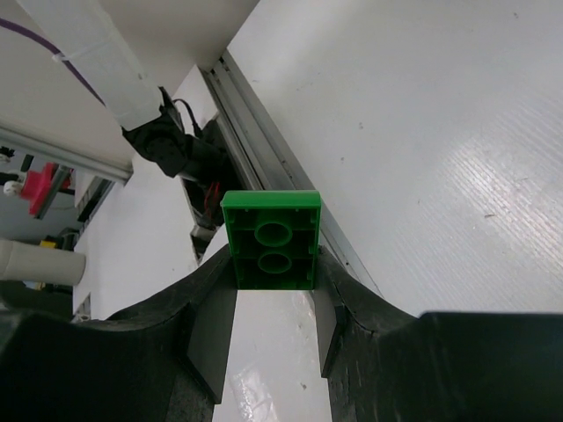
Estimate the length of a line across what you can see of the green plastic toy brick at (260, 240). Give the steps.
Actual size ≈ 3.0 cm
Edges: (229, 240), (318, 240)
Size in the image = 318 − 229 = 89 px
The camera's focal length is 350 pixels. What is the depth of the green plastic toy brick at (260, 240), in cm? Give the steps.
Distance = focal length × actual size / size in the image = 350 × 3.0 / 89 = 11.8 cm
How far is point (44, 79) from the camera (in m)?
0.614
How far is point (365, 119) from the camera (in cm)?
37.1
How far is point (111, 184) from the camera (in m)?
0.880
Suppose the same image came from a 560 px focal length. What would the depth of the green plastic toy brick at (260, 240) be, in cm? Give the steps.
Distance = focal length × actual size / size in the image = 560 × 3.0 / 89 = 18.9 cm
